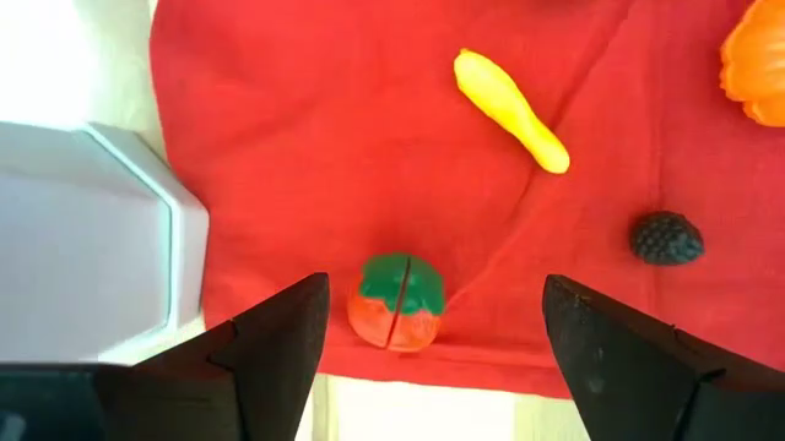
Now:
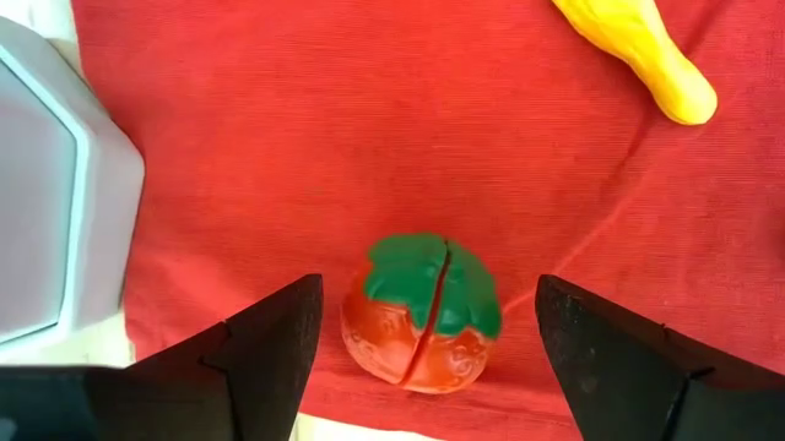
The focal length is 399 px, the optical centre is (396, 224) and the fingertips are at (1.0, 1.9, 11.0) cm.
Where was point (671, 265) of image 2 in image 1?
[557, 260]
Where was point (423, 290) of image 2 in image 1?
[393, 289]
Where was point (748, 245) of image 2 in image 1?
[603, 245]
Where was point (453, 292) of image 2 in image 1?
[411, 289]
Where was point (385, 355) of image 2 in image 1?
[374, 330]
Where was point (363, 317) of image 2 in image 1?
[359, 308]
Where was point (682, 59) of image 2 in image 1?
[547, 133]
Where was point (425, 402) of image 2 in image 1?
[408, 359]
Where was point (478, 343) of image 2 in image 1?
[429, 319]
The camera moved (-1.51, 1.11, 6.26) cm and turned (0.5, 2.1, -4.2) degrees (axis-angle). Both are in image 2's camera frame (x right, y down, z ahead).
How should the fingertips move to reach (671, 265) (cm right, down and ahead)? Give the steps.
Match in image 1: (557, 260)
Lens distortion: small
Without the rotation = (557, 260) rotated by (-0.5, -2.1, 4.2) degrees = (537, 274)
Shift in x = 537 - 671 = -134 px
Pixels from centre = 537 - 396 = 141 px
Depth = (focal length * move right - pixels from centre * move ahead) / shift = (399 * (-1.51) - 141 * 6.26) / (-134) = (-602.49 - 882.66) / (-134) = -1485.15 / (-134) = 11.1 cm
Right of the camera = (x - centre x) * depth / focal length = (671 - 396) * 11.1 / 399 = 7.7 cm
Down from the camera = (y - centre y) * depth / focal length = (265 - 224) * 11.1 / 399 = 1.1 cm
From the fingertips = (right, down, depth) - fingertips = (7.7, 1.1, 11.1) - (1.0, 1.9, 11.0) = (6.7, -0.8, 0.1) cm
Between the fingers? no
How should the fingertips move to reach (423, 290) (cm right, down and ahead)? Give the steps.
Match in image 1: (393, 289)
Lens distortion: small
Without the rotation = (393, 289) rotated by (-0.5, -2.1, 4.2) degrees = (373, 292)
Shift in x = 373 - 423 = -50 px
Pixels from centre = 373 - 396 = -23 px
Depth = (focal length * move right - pixels from centre * move ahead) / shift = (399 * (-1.51) - (-23) * 6.26) / (-50) = (-602.49 - (-143.98)) / (-50) = -458.51 / (-50) = 9.2 cm
Right of the camera = (x - centre x) * depth / focal length = (423 - 396) * 9.2 / 399 = 0.6 cm
Down from the camera = (y - centre y) * depth / focal length = (290 - 224) * 9.2 / 399 = 1.5 cm
From the fingertips = (right, down, depth) - fingertips = (0.6, 1.5, 9.2) - (1.0, 1.9, 11.0) = (-0.4, -0.4, -1.8) cm
Between the fingers? yes
